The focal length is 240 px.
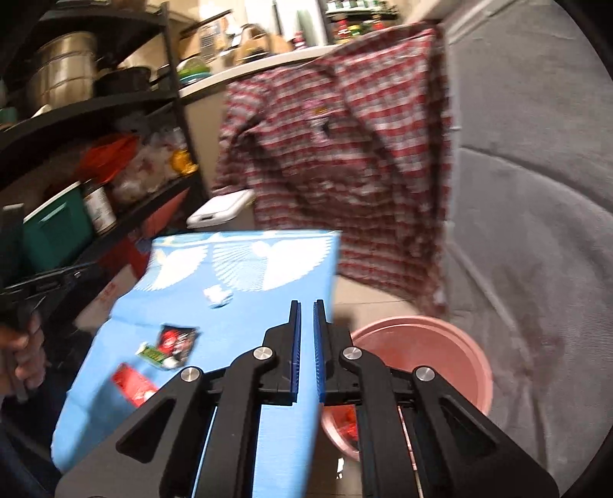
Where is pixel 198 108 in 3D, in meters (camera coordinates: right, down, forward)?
(-0.425, -0.560, 0.729)

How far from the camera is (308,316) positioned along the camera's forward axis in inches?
13.12

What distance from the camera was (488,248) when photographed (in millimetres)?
270

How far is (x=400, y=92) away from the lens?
374 millimetres

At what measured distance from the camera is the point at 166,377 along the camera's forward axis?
270 millimetres

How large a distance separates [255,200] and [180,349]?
0.661m

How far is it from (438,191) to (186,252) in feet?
2.043

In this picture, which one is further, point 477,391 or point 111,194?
point 111,194

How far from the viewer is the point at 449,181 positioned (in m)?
0.389

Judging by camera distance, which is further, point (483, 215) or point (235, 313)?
point (235, 313)

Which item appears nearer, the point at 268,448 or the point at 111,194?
the point at 268,448

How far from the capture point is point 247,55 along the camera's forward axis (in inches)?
34.08

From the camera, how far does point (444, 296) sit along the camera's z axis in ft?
1.441

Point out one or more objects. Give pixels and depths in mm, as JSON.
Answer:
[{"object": "pink bin", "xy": [451, 345], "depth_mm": 310}]

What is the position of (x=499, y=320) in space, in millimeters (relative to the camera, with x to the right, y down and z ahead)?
(266, 94, 232)

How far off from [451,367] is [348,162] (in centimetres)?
55.8

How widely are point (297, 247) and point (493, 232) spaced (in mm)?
381

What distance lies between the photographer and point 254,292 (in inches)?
16.39
